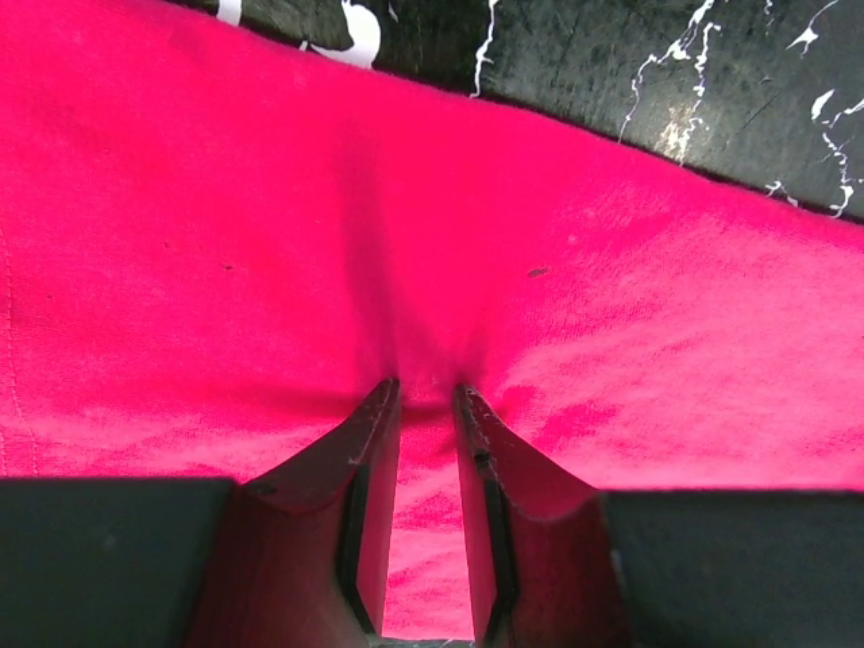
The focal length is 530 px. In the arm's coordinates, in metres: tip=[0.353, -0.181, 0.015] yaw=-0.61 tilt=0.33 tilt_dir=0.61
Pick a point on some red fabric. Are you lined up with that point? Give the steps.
Red fabric: at (253, 228)
Where the gripper would land: (427, 396)
Error right in the picture ~ -0.040 m
Error up in the picture ~ 0.052 m
Picture right, in the arm's axes = (cos(yaw), sin(yaw)) = (cos(-0.61), sin(-0.61)) = (0.820, -0.573)
Picture up, in the arm's axes = (-sin(yaw), cos(yaw)) = (0.573, 0.820)
Move = error right * picture right + error up * picture up = -0.040 * (0.820, -0.573) + 0.052 * (0.573, 0.820) = (-0.003, 0.066) m
New position = tip + move = (0.353, -0.181) + (-0.003, 0.066) = (0.350, -0.115) m
Length of the move = sqrt((-0.003)**2 + 0.066**2) = 0.066 m
Lined up (within 0.02 m)? 0.066 >= 0.02, so no
